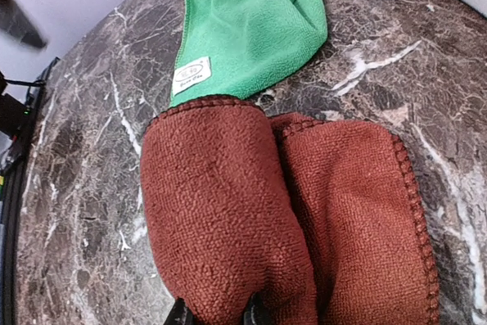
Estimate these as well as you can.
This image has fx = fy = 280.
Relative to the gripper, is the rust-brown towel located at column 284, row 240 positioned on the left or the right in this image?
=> right
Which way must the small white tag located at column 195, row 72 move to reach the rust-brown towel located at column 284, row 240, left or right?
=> right
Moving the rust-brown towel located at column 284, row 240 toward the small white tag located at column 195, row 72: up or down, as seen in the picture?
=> up
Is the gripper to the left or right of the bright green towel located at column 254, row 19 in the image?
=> left
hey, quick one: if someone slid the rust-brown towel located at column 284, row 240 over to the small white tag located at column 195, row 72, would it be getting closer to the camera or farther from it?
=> farther
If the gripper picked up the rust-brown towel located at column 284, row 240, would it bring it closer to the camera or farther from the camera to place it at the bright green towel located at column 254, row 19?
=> farther
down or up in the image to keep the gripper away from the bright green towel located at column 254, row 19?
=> down
